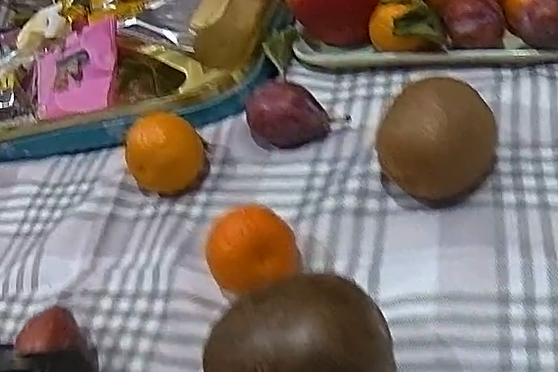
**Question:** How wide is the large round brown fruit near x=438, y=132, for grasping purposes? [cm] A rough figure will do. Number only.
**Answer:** 6

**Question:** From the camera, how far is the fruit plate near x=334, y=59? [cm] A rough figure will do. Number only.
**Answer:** 36

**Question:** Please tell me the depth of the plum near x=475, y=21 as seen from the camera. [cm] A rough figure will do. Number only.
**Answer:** 32

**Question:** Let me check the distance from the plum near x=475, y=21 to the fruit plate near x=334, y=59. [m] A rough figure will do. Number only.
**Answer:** 0.09

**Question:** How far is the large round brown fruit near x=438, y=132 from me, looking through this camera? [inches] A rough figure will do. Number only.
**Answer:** 10

